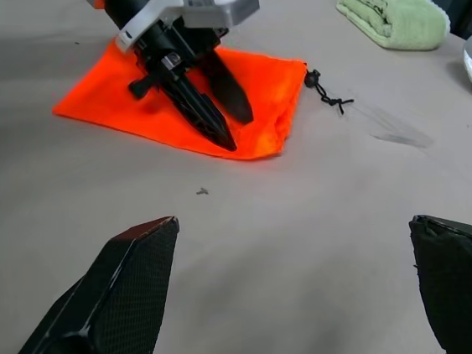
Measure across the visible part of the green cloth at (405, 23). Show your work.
Actual span ≈ 14.1 cm
Edge pixels: (353, 23), (449, 23)
Span in the image = 449 - 353 = 96 px
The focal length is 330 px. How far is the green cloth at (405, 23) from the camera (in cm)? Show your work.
Distance = focal length · actual span / span in the image = 330 · 14.1 / 96 = 48.5 cm
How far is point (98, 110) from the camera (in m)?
0.285
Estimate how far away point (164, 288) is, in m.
0.090
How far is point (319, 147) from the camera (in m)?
0.305
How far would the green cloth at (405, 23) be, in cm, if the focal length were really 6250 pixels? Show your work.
Distance = focal length · actual span / span in the image = 6250 · 14.1 / 96 = 918.0 cm
